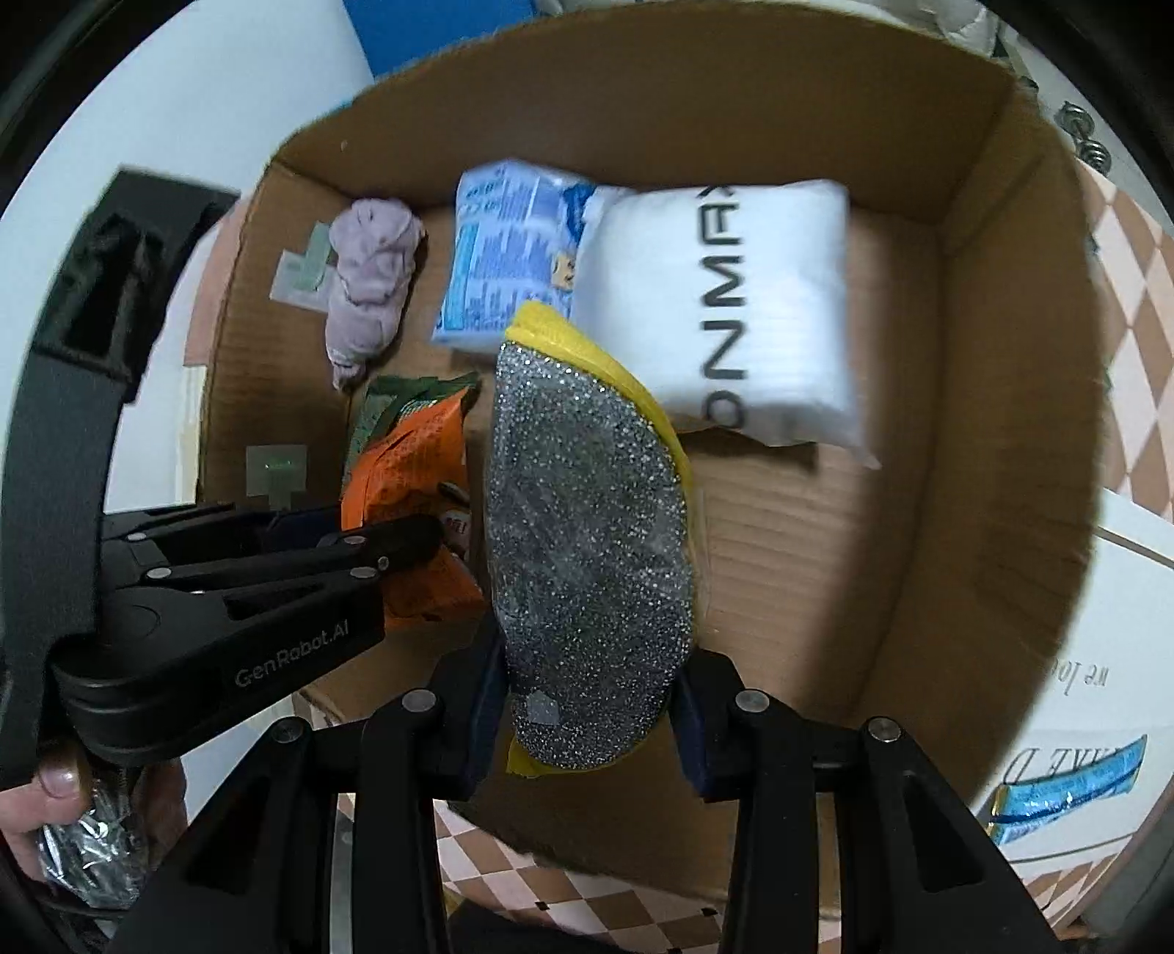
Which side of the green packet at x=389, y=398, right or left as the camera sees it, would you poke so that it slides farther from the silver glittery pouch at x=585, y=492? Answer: right
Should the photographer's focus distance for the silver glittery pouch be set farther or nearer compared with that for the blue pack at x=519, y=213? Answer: nearer
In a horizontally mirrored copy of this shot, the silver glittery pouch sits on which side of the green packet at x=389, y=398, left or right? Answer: left
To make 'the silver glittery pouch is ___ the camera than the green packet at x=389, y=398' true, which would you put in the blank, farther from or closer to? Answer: closer to
